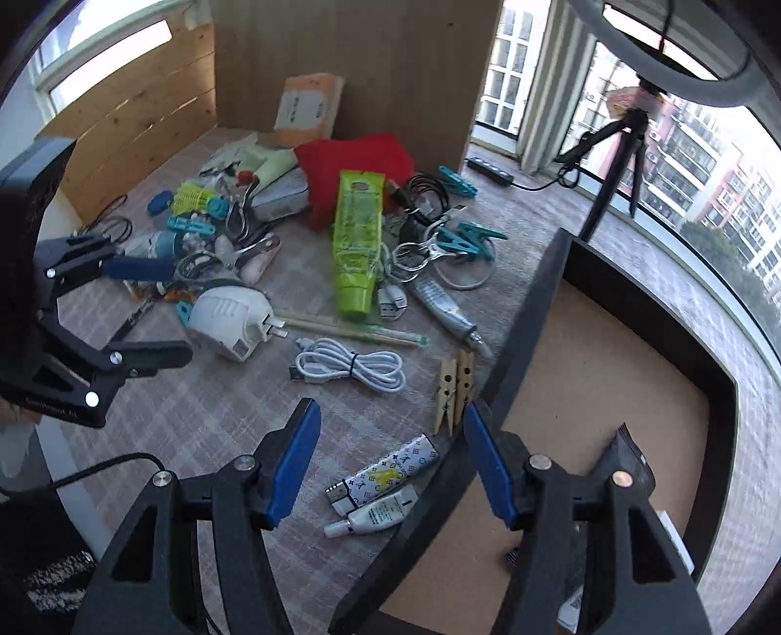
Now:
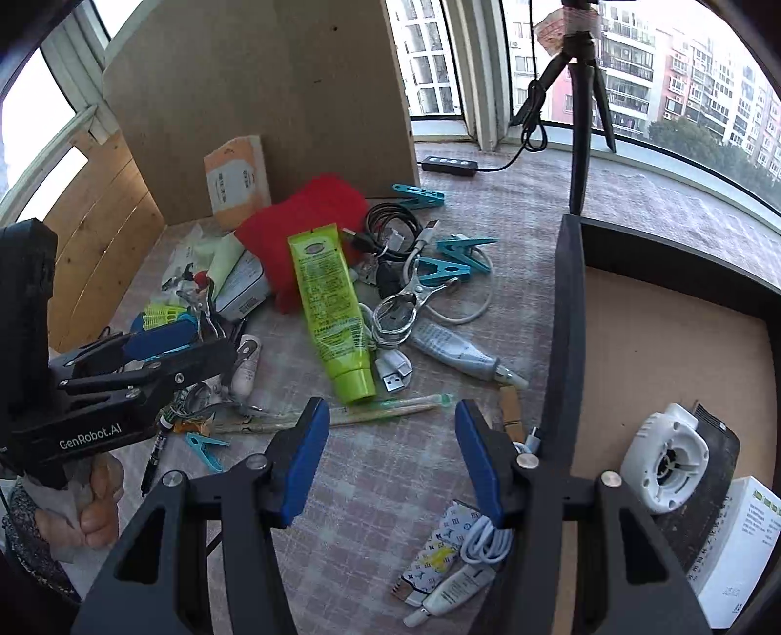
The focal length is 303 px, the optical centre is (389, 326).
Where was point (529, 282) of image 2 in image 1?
[521, 281]
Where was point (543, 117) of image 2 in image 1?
[585, 166]
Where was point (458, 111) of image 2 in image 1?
[514, 131]
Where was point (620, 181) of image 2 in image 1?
[627, 242]
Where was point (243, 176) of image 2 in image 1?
[318, 107]
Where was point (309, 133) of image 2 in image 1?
[388, 96]
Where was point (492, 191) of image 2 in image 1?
[517, 204]
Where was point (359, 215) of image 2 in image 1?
[405, 176]
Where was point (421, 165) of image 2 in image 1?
[467, 161]
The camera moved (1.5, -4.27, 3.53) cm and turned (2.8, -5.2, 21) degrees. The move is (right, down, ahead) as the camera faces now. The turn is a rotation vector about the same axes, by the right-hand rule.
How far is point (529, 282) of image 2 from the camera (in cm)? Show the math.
Same point in image 1: (521, 281)
Lens distortion: too large to triangulate
Depth ≈ 22.9 cm
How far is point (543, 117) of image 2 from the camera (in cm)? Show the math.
Same point in image 1: (585, 166)
Lens distortion: too large to triangulate
Depth ≈ 30.1 cm
